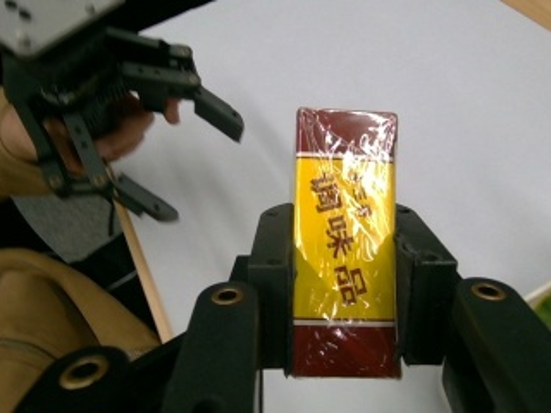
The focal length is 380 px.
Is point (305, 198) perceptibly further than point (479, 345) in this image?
Yes

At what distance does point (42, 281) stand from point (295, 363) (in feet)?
1.190

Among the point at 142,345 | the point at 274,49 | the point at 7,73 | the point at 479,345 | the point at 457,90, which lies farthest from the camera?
the point at 274,49

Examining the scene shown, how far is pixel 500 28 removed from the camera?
421 millimetres

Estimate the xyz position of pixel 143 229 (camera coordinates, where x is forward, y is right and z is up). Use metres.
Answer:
(0.377, -0.128, -0.023)

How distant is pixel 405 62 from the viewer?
0.422 metres

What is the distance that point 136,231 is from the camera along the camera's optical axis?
0.377 metres

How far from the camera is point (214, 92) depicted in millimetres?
451

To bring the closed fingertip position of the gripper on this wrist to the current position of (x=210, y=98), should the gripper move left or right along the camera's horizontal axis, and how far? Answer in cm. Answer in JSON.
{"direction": "left", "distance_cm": 6.0}

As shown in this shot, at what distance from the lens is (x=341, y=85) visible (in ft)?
1.384

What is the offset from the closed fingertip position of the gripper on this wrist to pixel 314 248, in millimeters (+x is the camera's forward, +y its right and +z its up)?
(-23, -8, -3)

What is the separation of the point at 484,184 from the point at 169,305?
0.304 meters

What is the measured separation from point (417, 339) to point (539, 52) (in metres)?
0.458

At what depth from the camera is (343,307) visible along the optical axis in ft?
0.280

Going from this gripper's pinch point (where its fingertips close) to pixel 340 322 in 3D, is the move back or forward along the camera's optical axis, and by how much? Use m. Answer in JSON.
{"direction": "back", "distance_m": 0.027}

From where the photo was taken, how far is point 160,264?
1.161ft

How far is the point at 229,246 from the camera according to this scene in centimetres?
35.1

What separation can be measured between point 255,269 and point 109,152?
0.823 ft

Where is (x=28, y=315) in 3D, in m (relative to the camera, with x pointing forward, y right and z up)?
(0.322, -0.203, -0.090)

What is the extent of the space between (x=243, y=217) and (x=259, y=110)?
5.29 inches

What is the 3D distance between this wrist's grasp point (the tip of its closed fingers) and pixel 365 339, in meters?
0.037

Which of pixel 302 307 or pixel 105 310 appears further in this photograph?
pixel 105 310

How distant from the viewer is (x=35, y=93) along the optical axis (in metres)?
0.225

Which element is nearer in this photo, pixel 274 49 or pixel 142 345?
pixel 142 345

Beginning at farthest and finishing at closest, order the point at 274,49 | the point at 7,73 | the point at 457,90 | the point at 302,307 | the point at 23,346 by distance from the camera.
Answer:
the point at 274,49 → the point at 457,90 → the point at 23,346 → the point at 7,73 → the point at 302,307

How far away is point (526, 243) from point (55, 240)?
4.340 feet

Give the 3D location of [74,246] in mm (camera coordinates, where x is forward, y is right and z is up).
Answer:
(1224, -630, -128)
